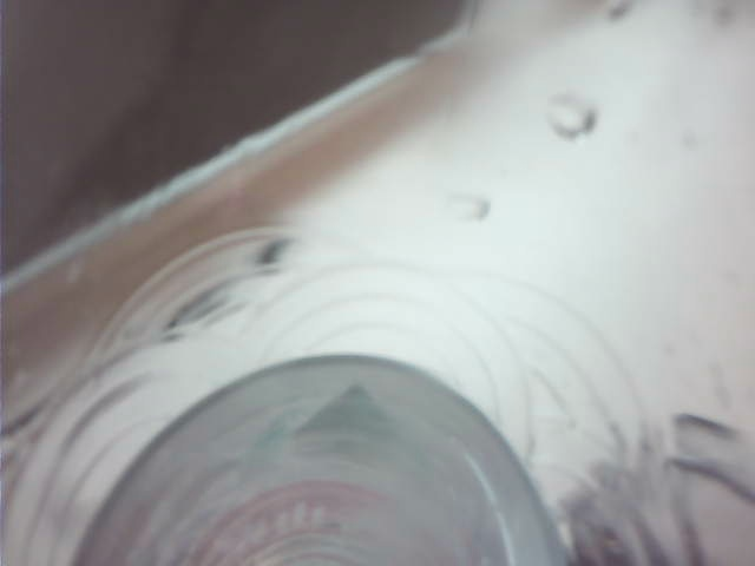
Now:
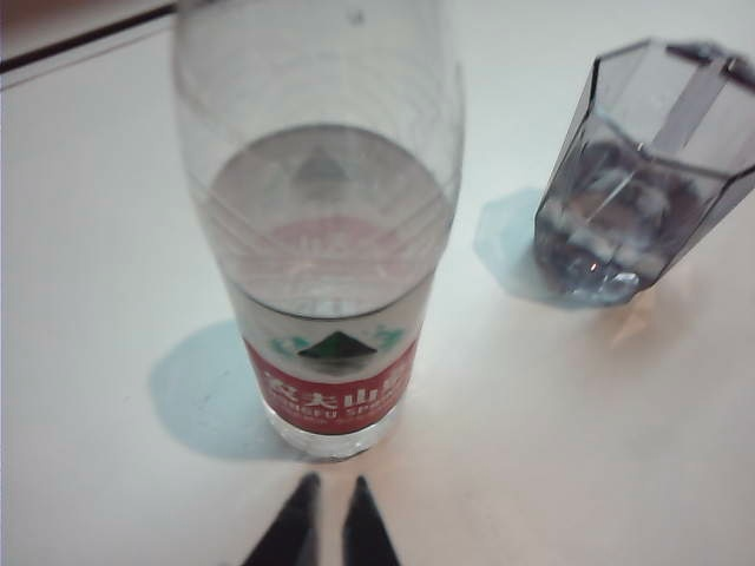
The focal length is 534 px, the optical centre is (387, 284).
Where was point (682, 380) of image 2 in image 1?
out of view
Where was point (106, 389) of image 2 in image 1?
out of view
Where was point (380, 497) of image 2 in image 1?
out of view
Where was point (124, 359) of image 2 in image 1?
out of view
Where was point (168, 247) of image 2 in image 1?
out of view
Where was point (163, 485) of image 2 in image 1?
out of view
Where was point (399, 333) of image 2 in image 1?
out of view
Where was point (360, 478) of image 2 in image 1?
out of view
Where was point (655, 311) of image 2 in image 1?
out of view
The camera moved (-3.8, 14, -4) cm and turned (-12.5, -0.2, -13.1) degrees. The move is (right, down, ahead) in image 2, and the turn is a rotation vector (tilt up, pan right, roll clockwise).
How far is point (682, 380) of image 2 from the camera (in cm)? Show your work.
Same point in image 1: out of view, so can't triangulate
Estimated depth ~ 26.6 cm
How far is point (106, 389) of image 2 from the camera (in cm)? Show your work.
Same point in image 1: out of view, so can't triangulate
Estimated depth ~ 24.4 cm
